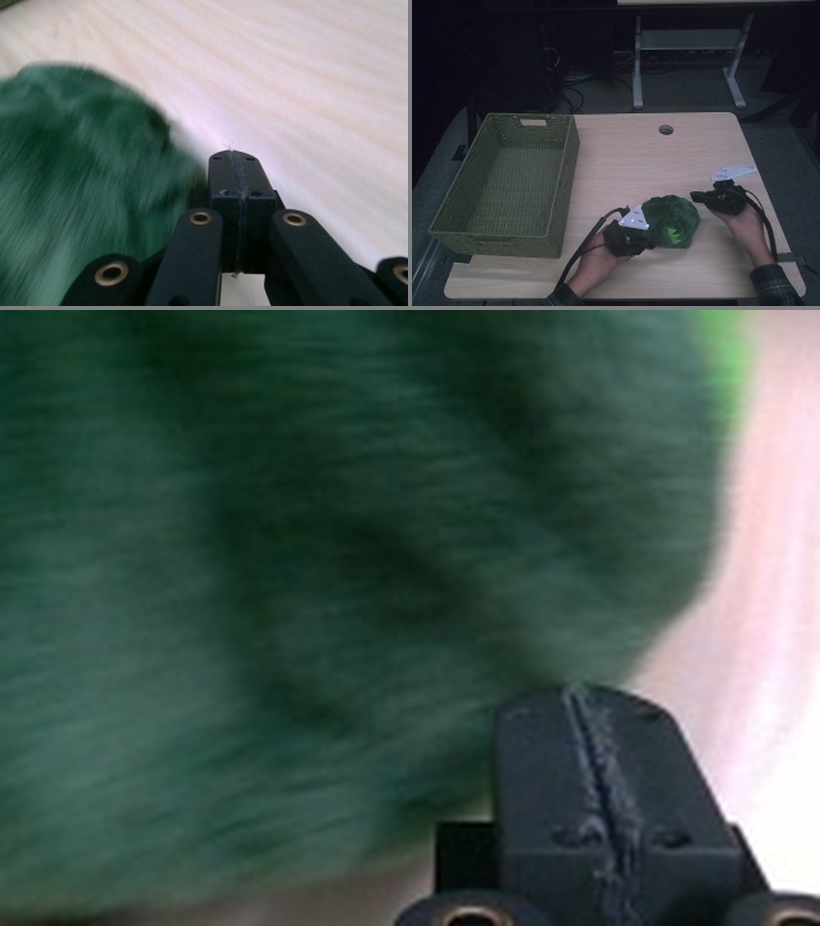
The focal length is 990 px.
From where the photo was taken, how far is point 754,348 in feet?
0.73

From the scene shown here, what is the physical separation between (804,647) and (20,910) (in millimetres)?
133

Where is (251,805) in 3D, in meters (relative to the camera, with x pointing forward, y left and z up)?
(0.119, 0.019, -0.023)

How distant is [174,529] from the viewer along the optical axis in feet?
0.38

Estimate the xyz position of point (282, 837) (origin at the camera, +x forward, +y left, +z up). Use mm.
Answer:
(119, 15, -27)

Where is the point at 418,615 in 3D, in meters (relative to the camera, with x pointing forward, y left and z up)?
(0.115, -0.001, 0.000)

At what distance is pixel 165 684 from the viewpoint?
0.384 feet

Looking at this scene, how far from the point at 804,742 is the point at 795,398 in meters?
0.09

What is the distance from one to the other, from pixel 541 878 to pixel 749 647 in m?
0.11

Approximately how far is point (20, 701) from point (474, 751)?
5.1 cm

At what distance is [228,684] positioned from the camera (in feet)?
0.39

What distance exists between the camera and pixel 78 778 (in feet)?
0.38

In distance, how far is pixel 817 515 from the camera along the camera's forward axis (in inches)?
7.63

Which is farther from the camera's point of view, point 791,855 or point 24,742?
point 791,855

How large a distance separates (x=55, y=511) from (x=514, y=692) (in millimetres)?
55

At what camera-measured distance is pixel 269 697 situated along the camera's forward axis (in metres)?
0.12

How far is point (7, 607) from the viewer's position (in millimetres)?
114

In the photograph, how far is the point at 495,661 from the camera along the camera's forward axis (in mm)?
99
